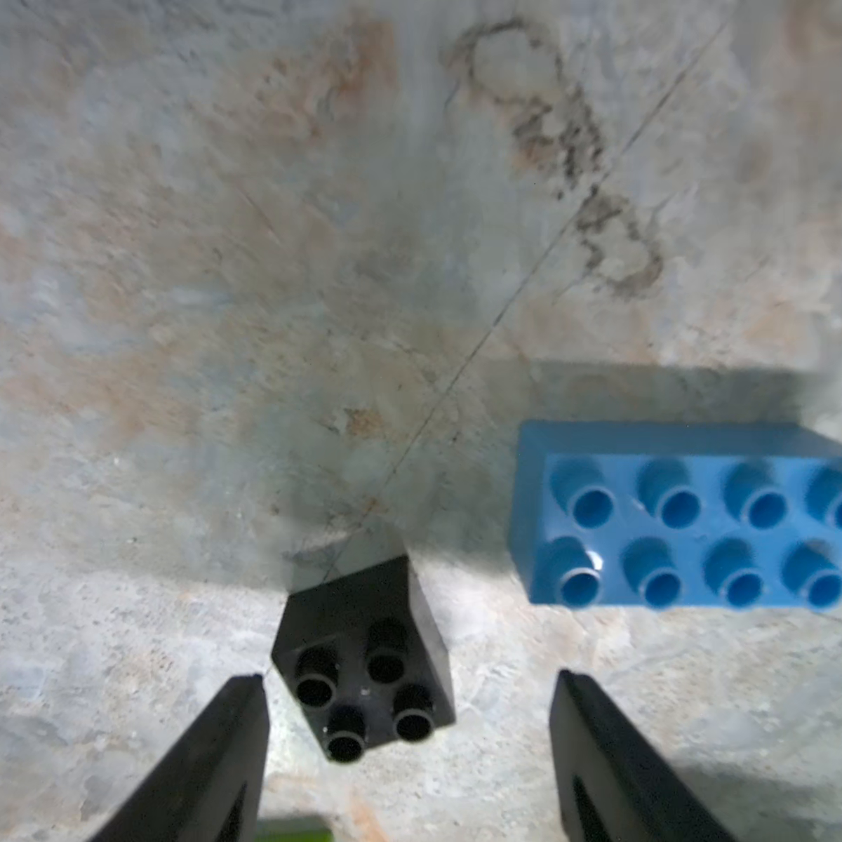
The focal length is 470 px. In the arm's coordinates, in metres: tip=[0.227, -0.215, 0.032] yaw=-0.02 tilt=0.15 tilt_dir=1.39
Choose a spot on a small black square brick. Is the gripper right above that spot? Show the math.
Small black square brick: at (363, 657)
Spot straight below the gripper: (406, 688)
Gap right in the picture ≈ -0.009 m
Gap up in the picture ≈ 0.004 m
Picture right, in the arm's axes = (cos(yaw), sin(yaw)) = (cos(-0.02), sin(-0.02)) = (1.000, -0.020)
Picture up, in the arm's axes = (-sin(yaw), cos(yaw)) = (0.020, 1.000)
Move = gap right × picture right + gap up × picture up = -0.009 × (1.000, -0.020) + 0.004 × (0.020, 1.000) = (-0.009, 0.004) m
New position = tip + move = (0.227, -0.215) + (-0.009, 0.004) = (0.218, -0.211) m
Length of the move = √((-0.009)² + 0.004²) = 0.010 m
Lined up (within 0.02 m)? 0.010 < 0.02, so yes
